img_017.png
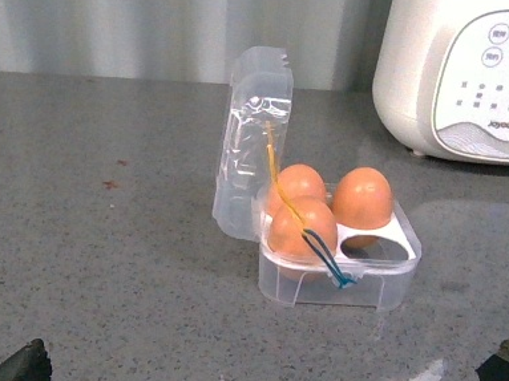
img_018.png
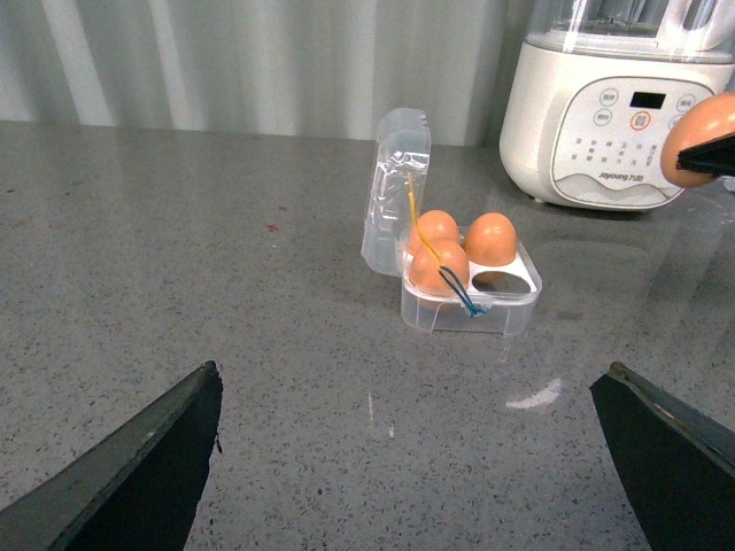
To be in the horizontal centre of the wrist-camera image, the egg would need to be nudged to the left.
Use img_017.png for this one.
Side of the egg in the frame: right.
